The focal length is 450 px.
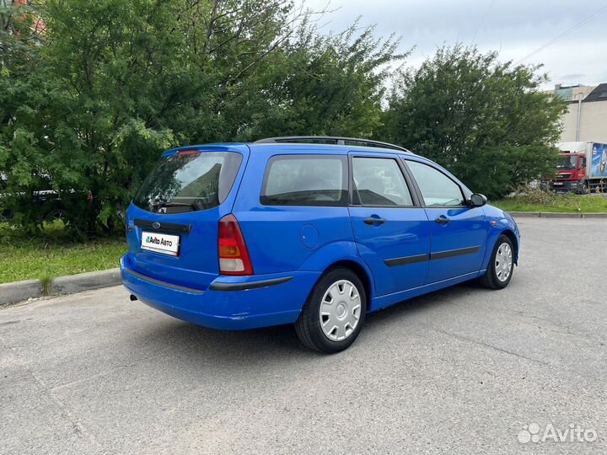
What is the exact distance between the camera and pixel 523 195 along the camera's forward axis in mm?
17344

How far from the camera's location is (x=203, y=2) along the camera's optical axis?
8.95m

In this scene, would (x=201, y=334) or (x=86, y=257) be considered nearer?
(x=201, y=334)

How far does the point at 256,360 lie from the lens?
138 inches

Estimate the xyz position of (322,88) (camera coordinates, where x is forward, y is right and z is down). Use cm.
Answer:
(1035, 44, -319)

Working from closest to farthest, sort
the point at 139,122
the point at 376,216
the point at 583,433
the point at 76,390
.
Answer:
the point at 583,433 → the point at 76,390 → the point at 376,216 → the point at 139,122

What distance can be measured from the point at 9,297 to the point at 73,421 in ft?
10.4

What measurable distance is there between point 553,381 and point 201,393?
2.39m

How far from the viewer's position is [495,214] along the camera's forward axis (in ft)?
17.6

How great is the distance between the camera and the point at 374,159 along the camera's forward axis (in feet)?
13.6

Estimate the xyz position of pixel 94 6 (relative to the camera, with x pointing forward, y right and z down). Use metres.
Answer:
(6.27, -2.90, -3.08)

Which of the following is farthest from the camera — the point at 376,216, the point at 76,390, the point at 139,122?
the point at 139,122

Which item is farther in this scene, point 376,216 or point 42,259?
point 42,259

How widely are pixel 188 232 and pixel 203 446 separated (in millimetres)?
1419

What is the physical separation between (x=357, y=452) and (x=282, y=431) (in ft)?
1.46

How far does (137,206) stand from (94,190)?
4.36 meters

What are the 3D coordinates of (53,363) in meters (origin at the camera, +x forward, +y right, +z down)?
(3.49, -1.94, 1.06)

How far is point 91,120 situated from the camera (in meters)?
6.73

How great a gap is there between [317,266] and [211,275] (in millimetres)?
782

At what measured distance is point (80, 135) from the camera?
7.14 m

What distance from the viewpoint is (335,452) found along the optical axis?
7.66 feet

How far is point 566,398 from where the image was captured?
2.84 m

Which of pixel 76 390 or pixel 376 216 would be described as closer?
pixel 76 390
